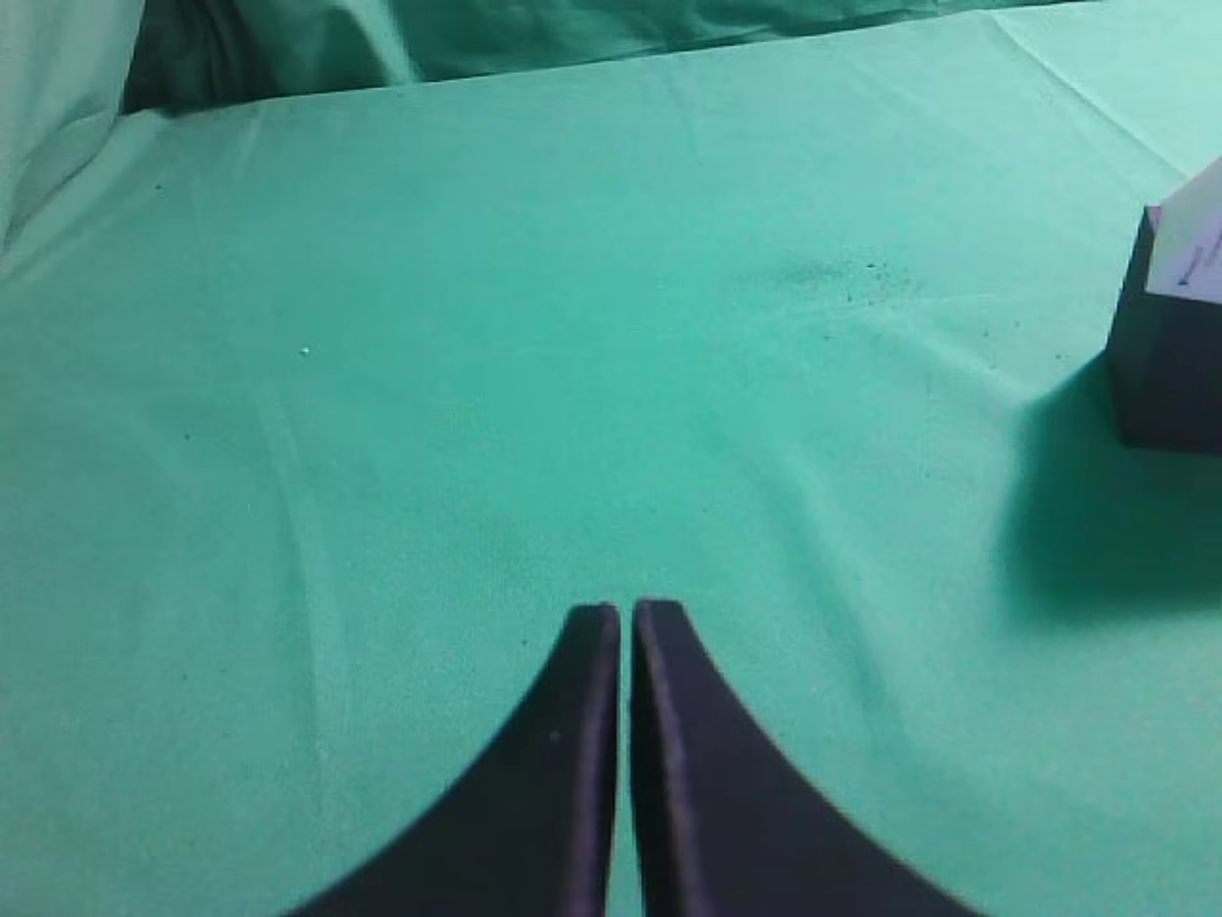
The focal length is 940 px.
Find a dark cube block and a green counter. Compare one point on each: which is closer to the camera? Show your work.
Dark cube block: pixel (1165, 373), depth ≈ 30.5 cm
Green counter: pixel (573, 344), depth ≈ 40.2 cm
Depths: 30.5 < 40.2
Closer to the camera: dark cube block
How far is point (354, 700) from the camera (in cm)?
27.8
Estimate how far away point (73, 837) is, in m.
0.255
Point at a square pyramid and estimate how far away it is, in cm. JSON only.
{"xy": [1198, 239], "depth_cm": 30.0}
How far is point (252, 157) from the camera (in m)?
0.576
